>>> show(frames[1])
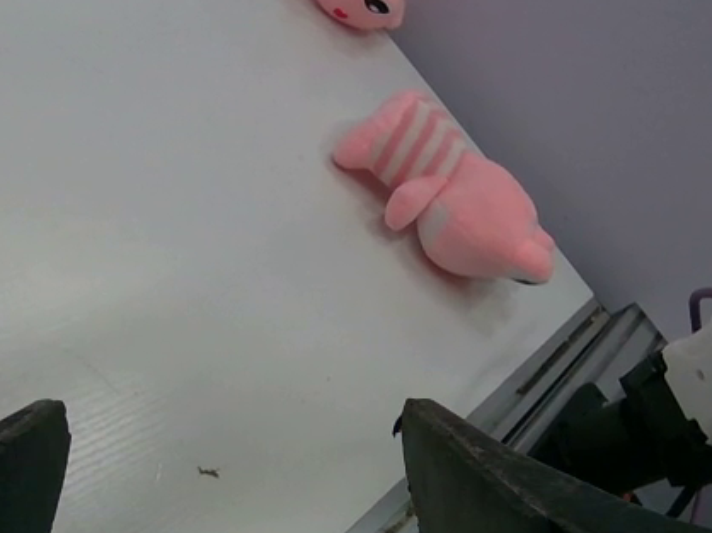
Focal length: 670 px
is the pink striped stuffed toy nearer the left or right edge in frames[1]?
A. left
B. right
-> B.
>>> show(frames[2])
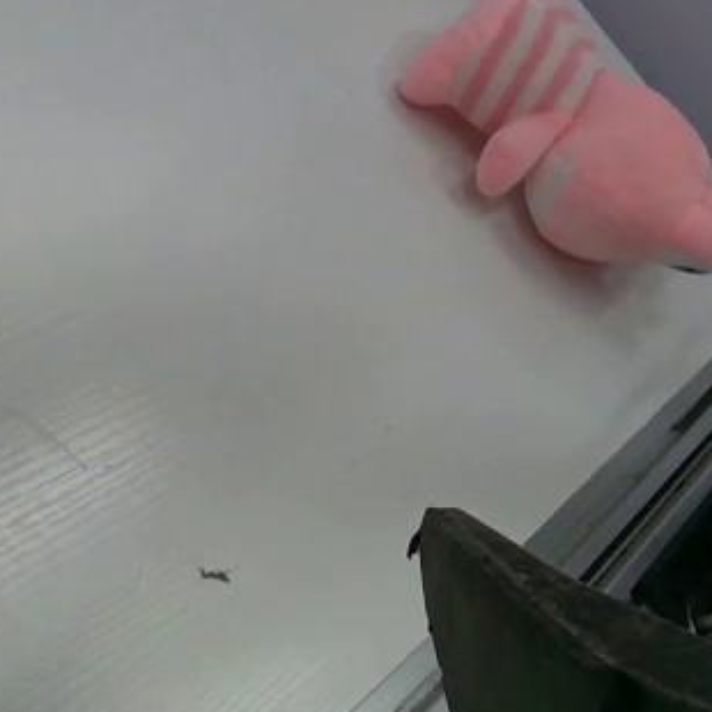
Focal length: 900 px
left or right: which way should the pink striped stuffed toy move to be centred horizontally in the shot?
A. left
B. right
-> A.
